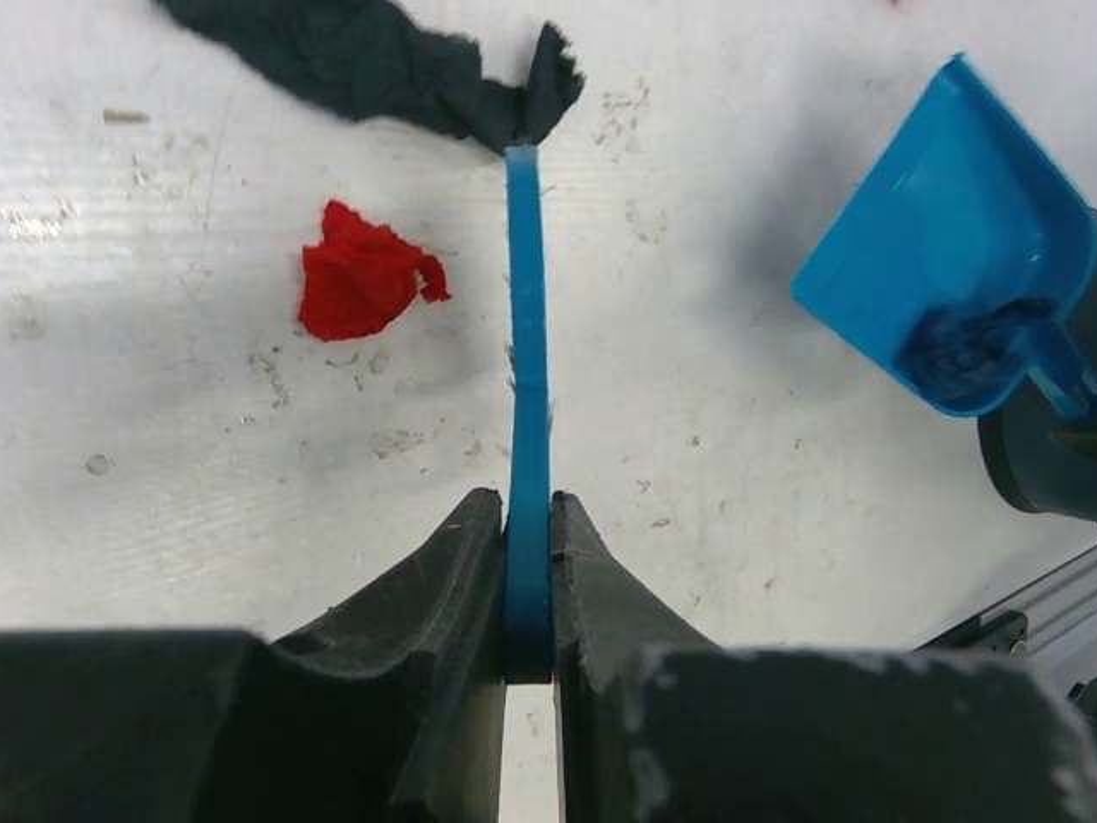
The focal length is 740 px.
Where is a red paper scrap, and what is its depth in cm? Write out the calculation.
Location: (364, 283)
Edge pixels: (339, 340), (397, 233)
Apparent size = √((397 - 339)² + (340 - 233)²) = 122 px
Physical size ≈ 4.4 cm
Depth = focal length × physical size / apparent size = 740 × 4.4 / 122 = 26.7 cm
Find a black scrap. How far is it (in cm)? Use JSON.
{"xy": [364, 59], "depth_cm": 25.9}
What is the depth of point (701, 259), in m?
0.362
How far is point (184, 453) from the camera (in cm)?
25.3
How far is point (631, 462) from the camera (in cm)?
35.8
